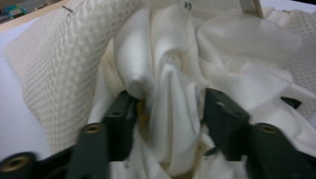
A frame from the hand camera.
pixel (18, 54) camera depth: 26.4 cm
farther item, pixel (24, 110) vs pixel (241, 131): pixel (24, 110)
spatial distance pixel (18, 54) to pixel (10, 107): 11.1 cm
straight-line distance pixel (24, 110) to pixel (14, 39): 17.9 cm
